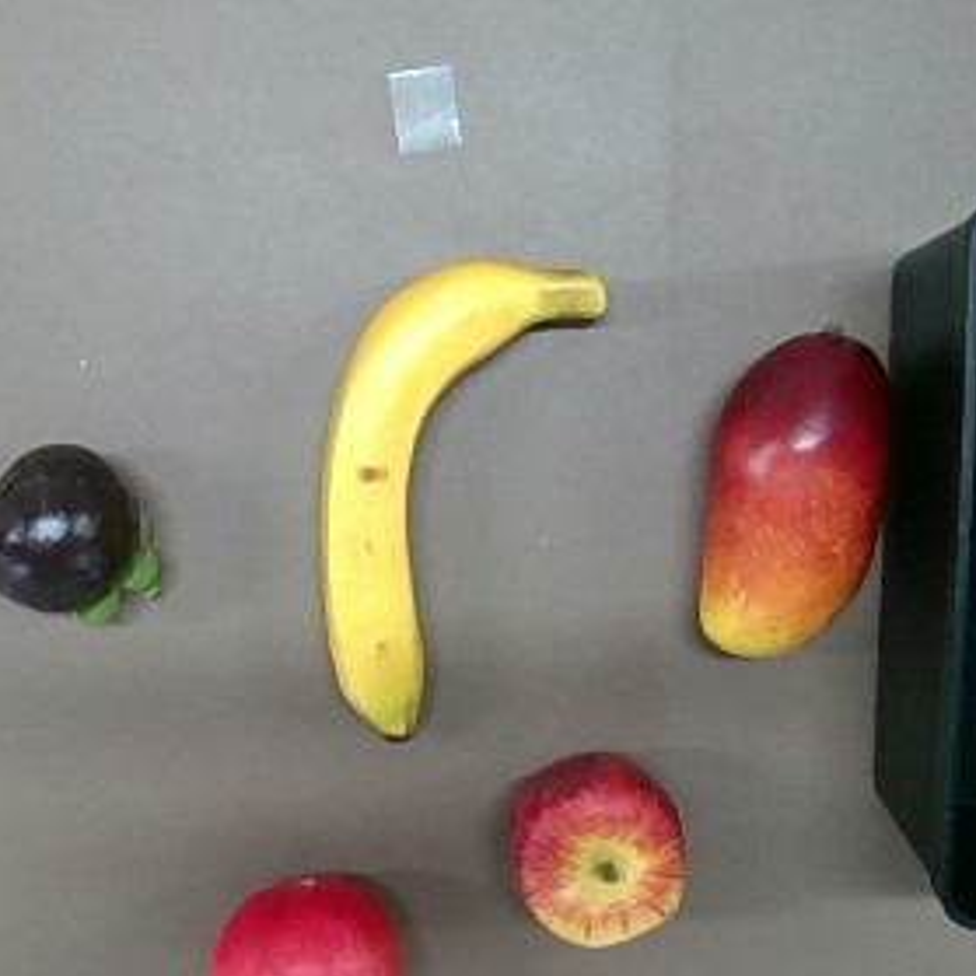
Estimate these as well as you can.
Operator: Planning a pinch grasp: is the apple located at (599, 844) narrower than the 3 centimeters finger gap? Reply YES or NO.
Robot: NO.
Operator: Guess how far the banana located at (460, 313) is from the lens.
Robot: 48.7 centimeters.
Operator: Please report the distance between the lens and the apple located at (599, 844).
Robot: 49.0 centimeters.
